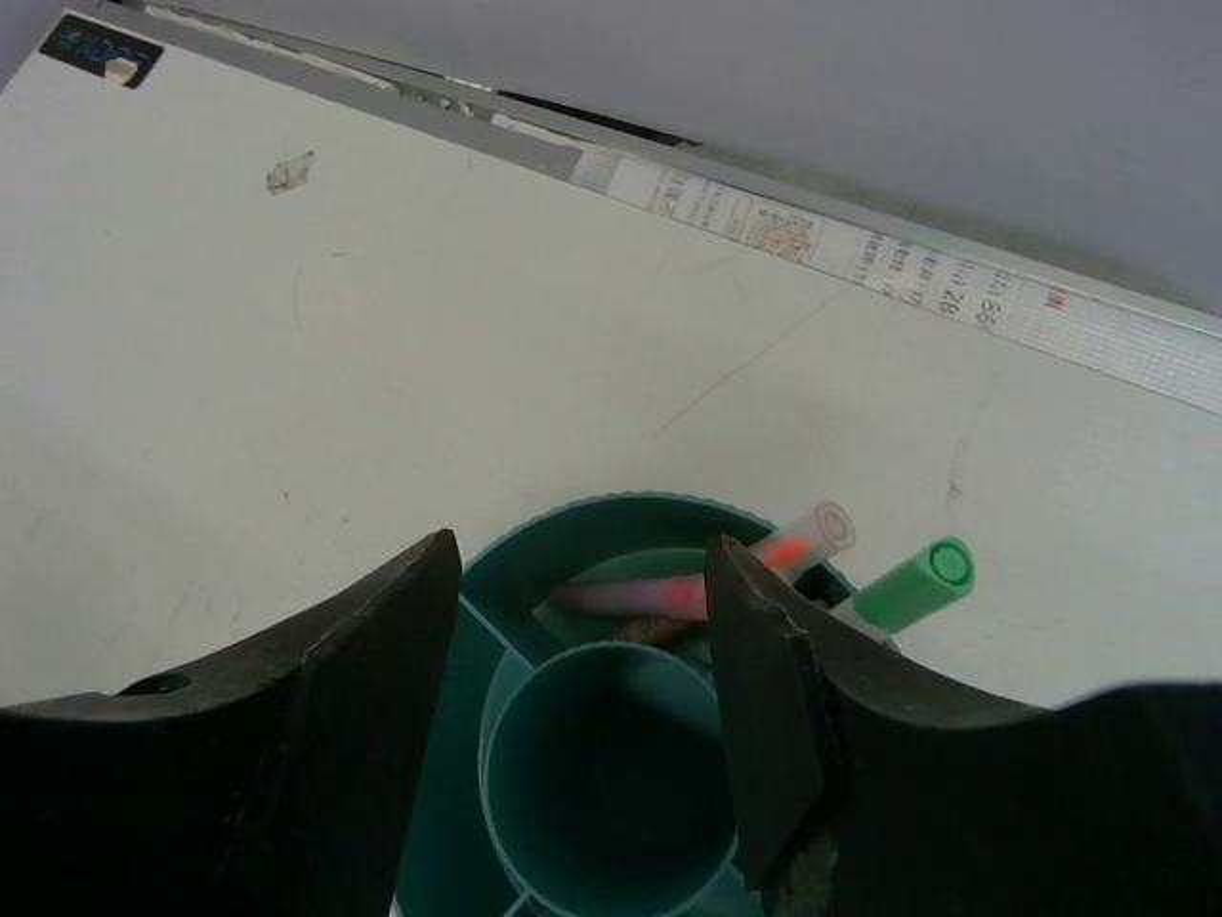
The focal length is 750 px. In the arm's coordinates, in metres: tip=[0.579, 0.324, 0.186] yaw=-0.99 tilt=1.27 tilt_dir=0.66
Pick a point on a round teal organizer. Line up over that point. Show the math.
Round teal organizer: at (625, 535)
Going straight down, the gripper lands at: (661, 625)
Error right in the image ~ -0.011 m
Error up in the image ~ 0.029 m
Image right, in the arm's axes = (cos(yaw), sin(yaw)) = (cos(-0.99), sin(-0.99)) = (0.549, -0.836)
Image up, in the arm's axes = (-sin(yaw), cos(yaw)) = (0.836, 0.549)
Move = error right * image right + error up * image up = -0.011 * (0.549, -0.836) + 0.029 * (0.836, 0.549) = (0.018, 0.025) m
New position = tip + move = (0.579, 0.324) + (0.018, 0.025) = (0.597, 0.349) m
Distance to move = sqrt(0.018**2 + 0.025**2) = 0.031 m
Lined up to begin with (within 0.02 m)? 0.031 >= 0.02, so no
